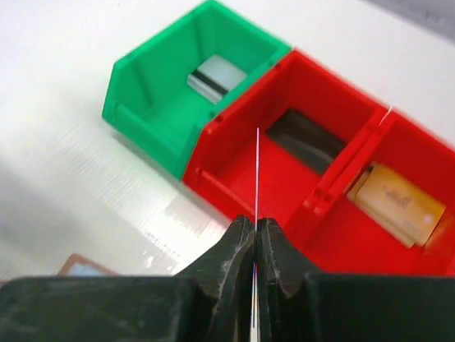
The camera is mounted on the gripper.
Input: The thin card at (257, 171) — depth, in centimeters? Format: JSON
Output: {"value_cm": 34.8}
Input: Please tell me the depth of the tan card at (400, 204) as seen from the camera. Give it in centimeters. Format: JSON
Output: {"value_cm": 33.7}
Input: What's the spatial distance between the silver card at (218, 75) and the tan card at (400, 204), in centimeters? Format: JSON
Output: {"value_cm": 26.2}
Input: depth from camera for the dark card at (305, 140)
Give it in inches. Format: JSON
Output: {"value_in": 14.5}
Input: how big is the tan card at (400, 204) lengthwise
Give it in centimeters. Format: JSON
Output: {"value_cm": 8.3}
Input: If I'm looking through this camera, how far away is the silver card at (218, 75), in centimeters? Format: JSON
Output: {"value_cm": 40.1}
